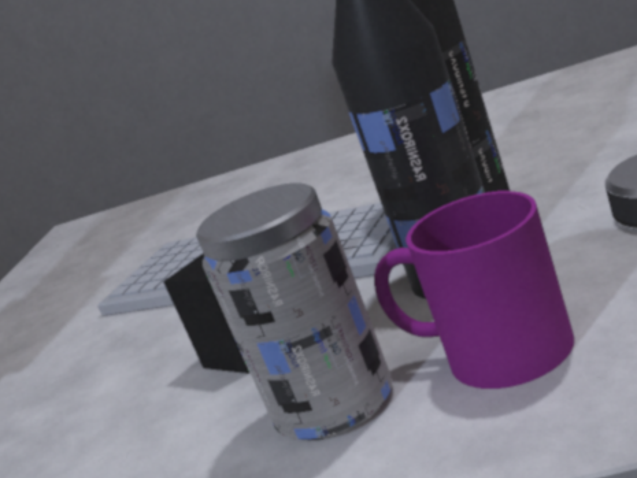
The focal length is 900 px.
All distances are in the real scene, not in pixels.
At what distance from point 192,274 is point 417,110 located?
0.20 meters

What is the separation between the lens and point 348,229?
2.675ft

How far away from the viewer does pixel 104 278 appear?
0.99m

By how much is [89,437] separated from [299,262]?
25.5 centimetres

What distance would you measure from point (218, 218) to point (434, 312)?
0.14 m

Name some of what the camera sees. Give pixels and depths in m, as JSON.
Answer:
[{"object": "mug", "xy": [485, 289], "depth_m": 0.506}, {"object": "jar", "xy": [295, 311], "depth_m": 0.514}, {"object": "bottle", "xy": [392, 77], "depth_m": 0.599}]

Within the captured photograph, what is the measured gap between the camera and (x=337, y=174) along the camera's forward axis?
104.0cm

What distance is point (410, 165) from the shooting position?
0.62 metres

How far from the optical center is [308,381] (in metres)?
0.53

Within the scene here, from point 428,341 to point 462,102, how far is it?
0.673ft

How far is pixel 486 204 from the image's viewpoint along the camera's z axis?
1.857ft

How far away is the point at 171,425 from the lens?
63.7cm

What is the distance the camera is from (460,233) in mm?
576

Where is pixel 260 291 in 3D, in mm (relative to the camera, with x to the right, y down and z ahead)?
(-32, 29, 509)

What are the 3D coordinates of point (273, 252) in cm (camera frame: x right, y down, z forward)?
(-2.5, 0.8, 50.5)
